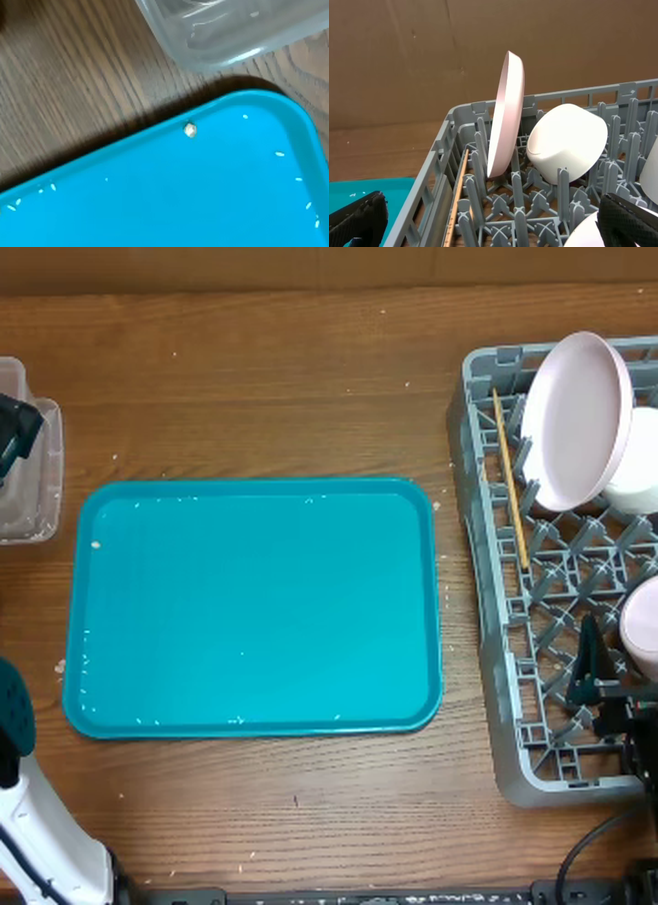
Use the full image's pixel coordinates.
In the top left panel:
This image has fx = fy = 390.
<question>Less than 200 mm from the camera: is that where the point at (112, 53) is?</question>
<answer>No</answer>
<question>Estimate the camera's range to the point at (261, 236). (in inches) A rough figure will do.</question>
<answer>Estimated at 12 in.</answer>
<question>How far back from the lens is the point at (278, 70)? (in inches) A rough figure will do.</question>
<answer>The point at (278, 70) sits about 11 in away.</answer>
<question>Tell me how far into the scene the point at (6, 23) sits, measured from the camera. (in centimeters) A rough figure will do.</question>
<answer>Around 24 cm.</answer>
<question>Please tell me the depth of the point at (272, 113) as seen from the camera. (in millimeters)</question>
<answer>It's roughly 270 mm from the lens.</answer>
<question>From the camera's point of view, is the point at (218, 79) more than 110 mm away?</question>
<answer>Yes</answer>
